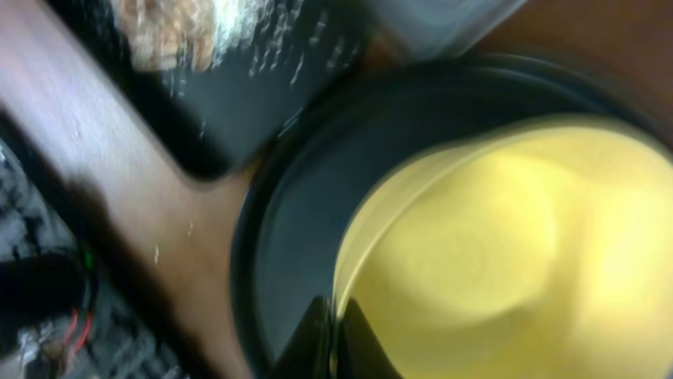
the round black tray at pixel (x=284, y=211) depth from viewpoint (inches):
11.5
